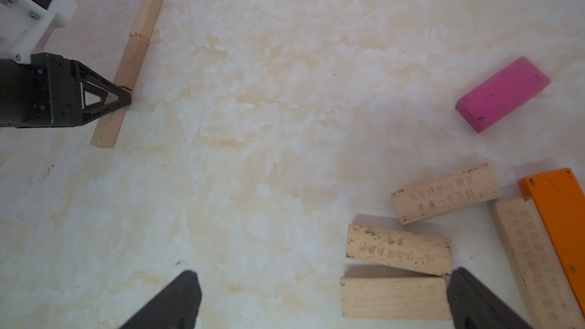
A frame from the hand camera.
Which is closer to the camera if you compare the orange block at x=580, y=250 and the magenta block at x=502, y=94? the orange block
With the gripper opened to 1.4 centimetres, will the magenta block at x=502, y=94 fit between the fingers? no
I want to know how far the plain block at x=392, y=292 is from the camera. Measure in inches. 7.4 inches
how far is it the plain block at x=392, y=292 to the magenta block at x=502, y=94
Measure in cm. 16.5 centimetres
